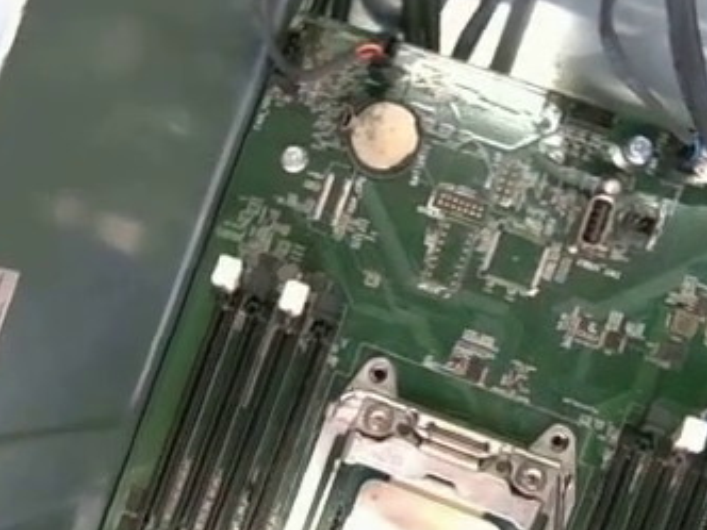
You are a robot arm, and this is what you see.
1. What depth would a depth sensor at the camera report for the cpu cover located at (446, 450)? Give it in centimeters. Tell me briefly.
Roughly 24.0 cm from the viewpoint.
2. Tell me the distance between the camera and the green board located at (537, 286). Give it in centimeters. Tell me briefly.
Close to 25.0 cm.
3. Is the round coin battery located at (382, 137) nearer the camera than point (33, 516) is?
No
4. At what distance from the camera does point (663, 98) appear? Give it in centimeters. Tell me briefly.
26.8 cm from the camera.
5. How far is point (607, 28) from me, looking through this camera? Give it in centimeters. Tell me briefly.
27.2 cm.
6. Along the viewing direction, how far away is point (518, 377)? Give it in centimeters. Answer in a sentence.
It's roughly 24.7 cm from the lens.
